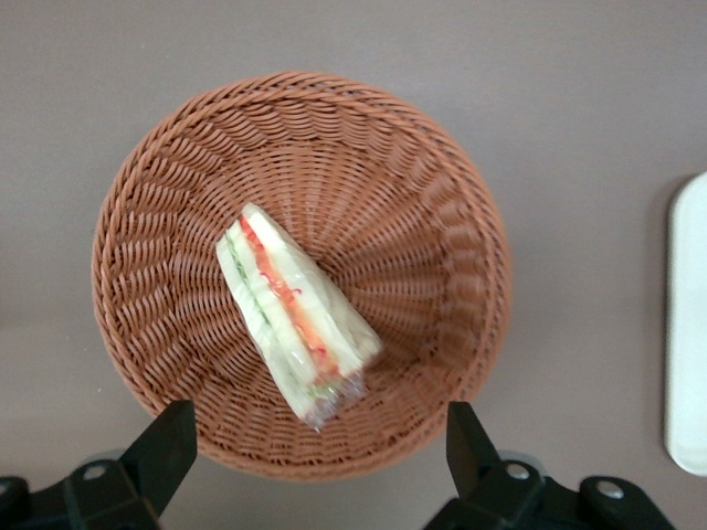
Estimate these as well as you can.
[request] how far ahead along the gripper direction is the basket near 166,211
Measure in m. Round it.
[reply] About 0.17 m, forward only.
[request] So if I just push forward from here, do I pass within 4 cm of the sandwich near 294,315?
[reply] yes
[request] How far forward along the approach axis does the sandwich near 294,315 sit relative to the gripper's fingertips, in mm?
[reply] About 95 mm along the axis.
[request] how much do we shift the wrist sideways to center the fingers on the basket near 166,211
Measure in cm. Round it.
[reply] That's 13 cm to the left.
